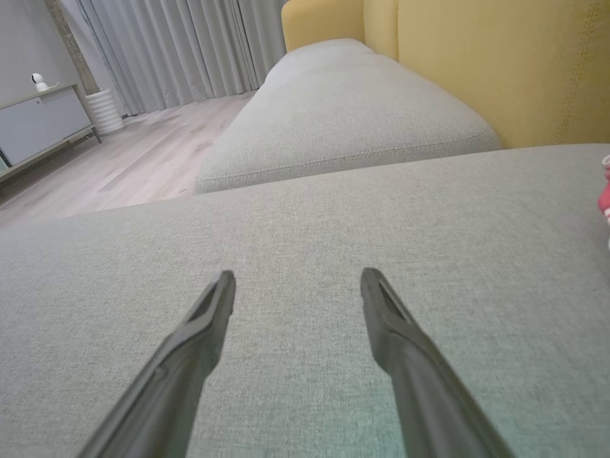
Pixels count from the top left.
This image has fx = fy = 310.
How far is the spot at pixel 3,35 located from the spot at pixel 438,241, in mm? No need to be exact. Write numbers in words.
three thousand three hundred forty-three millimetres
Roughly how far is the spot at pixel 32,346 from the spot at pixel 423,418 in the actual scene, in mm? No need to be exact. Write numbers in words.
two hundred seventy-three millimetres
Checking: how far is the spot at pixel 243,166 from my camera right now, in mm? No need to be exact. Write numbers in words.
five hundred sixty-eight millimetres
Estimate depth: the spot at pixel 439,329. Report lengths in mm. No need to be exact. Write numbers in words.
one hundred sixty-seven millimetres
What's the depth of the spot at pixel 346,139 in this frame, in mm? No need to be exact. Write numbers in words.
five hundred fifty-two millimetres
Distance of the spot at pixel 438,241 from the lens, in mm? No need to be exact. Write numbers in words.
two hundred twenty-nine millimetres
